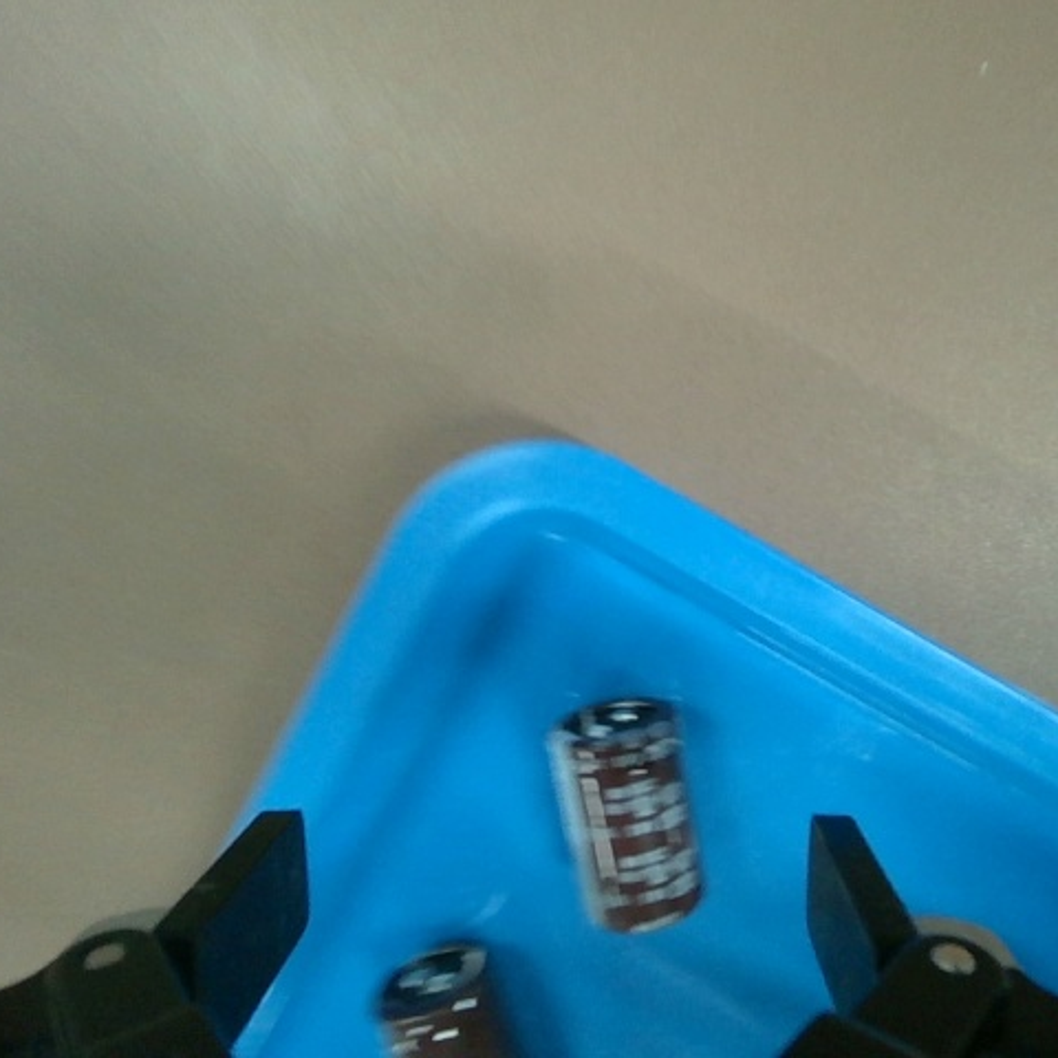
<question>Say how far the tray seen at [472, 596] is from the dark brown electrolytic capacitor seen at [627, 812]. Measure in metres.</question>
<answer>My estimate is 0.060 m.</answer>
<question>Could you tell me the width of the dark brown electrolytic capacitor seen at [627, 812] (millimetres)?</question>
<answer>Somewhere near 28 mm.</answer>
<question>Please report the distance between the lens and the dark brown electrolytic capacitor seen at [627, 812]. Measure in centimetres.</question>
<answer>Around 18.5 cm.</answer>
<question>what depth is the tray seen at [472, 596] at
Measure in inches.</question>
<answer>About 7.8 in from the camera.</answer>
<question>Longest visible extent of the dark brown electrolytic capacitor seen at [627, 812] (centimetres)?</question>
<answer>5.1 cm.</answer>
